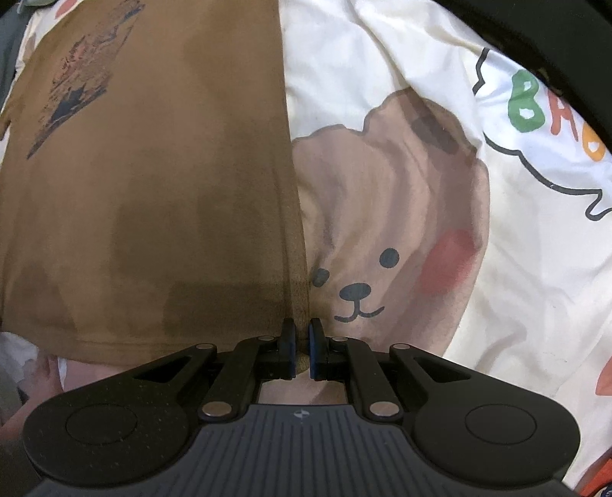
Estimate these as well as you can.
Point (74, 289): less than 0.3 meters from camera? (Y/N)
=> Y.
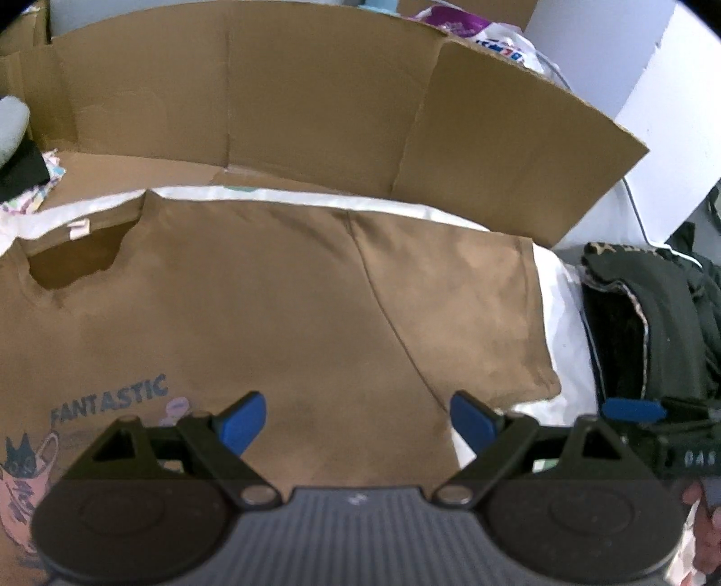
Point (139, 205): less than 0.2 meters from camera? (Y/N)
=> N.
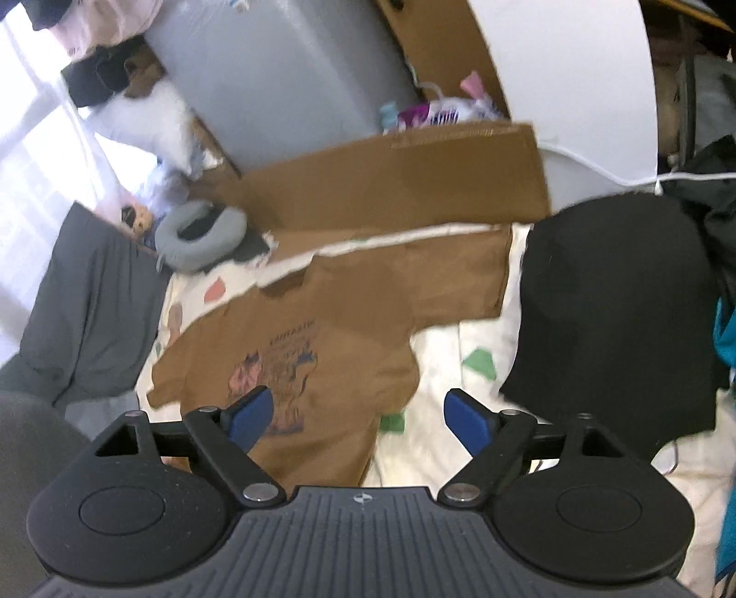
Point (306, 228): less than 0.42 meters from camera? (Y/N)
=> N.
